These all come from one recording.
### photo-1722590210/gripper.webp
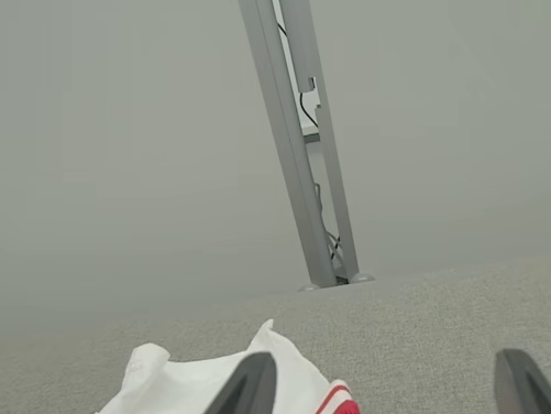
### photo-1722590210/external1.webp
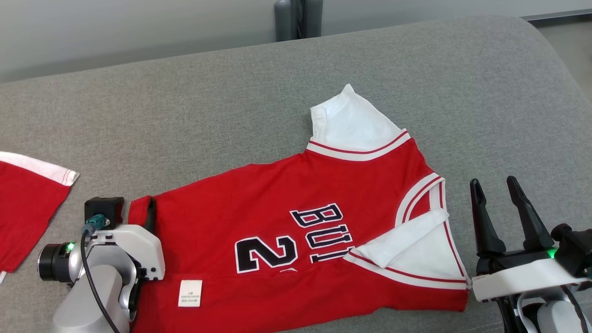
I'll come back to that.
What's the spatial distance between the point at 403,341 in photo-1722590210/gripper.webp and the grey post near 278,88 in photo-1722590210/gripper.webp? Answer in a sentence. The estimated distance from the grey post near 278,88 in photo-1722590210/gripper.webp to the point at 403,341 in photo-1722590210/gripper.webp is 17.3 in.
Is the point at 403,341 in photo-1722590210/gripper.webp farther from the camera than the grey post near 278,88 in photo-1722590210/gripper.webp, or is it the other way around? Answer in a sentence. In terms of distance to the camera, between the point at 403,341 in photo-1722590210/gripper.webp and the grey post near 278,88 in photo-1722590210/gripper.webp the larger belongs to the grey post near 278,88 in photo-1722590210/gripper.webp.
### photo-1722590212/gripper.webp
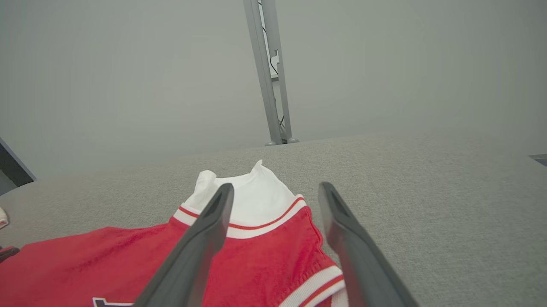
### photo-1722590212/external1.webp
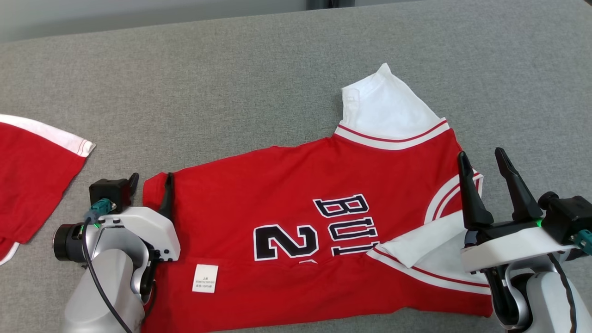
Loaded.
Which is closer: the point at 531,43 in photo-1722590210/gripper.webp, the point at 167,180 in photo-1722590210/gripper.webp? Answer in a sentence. Between the point at 531,43 in photo-1722590210/gripper.webp and the point at 167,180 in photo-1722590210/gripper.webp, the one that comes first in depth is the point at 531,43 in photo-1722590210/gripper.webp.
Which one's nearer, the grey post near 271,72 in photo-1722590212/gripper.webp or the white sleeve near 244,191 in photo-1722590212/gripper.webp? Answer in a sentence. Of the grey post near 271,72 in photo-1722590212/gripper.webp and the white sleeve near 244,191 in photo-1722590212/gripper.webp, the one in front from the camera's view is the white sleeve.
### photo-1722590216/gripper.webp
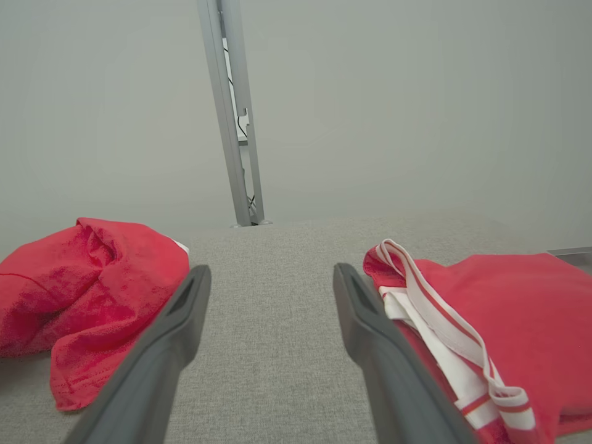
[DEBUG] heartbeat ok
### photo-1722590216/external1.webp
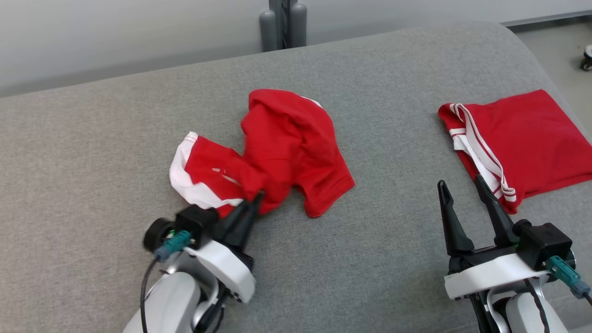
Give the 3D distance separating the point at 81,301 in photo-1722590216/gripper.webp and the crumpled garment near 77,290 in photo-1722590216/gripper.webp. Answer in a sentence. Measured in 3D, the distance from the point at 81,301 in photo-1722590216/gripper.webp to the crumpled garment near 77,290 in photo-1722590216/gripper.webp is 0.4 in.
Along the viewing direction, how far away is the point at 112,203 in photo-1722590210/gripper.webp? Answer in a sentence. The distance from the camera to the point at 112,203 in photo-1722590210/gripper.webp is 29.8 in.
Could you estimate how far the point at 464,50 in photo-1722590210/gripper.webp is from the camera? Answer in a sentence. From the lens, the point at 464,50 in photo-1722590210/gripper.webp is about 25.8 in away.
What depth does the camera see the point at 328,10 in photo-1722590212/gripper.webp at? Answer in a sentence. The z-distance from the camera to the point at 328,10 in photo-1722590212/gripper.webp is 20.1 in.
